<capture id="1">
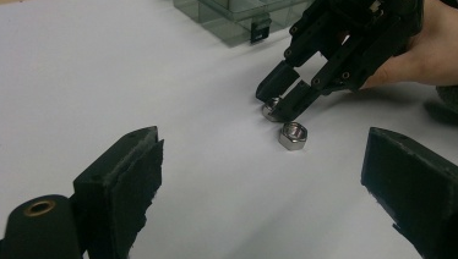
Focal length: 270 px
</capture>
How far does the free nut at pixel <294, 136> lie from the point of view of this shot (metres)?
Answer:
~0.221 meters
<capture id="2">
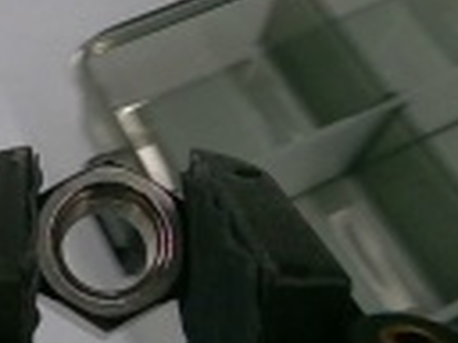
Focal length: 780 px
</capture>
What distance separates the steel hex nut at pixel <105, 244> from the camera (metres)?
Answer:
~0.216 meters
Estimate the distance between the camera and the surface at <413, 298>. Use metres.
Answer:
~0.227 meters
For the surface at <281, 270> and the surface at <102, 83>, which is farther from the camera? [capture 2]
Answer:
the surface at <102, 83>
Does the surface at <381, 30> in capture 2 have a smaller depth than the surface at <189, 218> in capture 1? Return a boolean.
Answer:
false
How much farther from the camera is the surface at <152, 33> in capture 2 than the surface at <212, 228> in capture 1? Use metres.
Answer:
0.030 meters
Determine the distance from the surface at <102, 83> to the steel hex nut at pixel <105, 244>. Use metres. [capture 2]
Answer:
~0.046 meters
